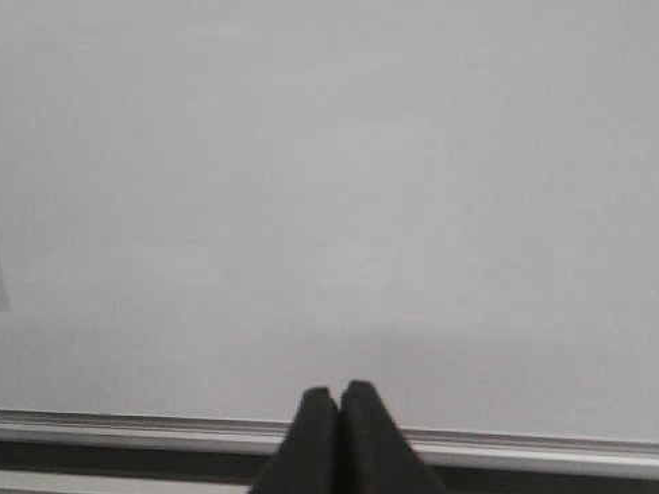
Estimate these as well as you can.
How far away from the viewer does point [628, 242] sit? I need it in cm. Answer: 27.6
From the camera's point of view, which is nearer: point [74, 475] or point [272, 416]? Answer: point [272, 416]
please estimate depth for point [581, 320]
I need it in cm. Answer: 29.5
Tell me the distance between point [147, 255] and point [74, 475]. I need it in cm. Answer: 17.2
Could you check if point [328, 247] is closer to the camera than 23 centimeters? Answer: Nope
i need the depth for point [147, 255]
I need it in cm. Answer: 32.3
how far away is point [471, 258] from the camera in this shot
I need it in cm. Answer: 29.3
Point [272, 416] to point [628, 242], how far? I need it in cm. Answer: 19.4
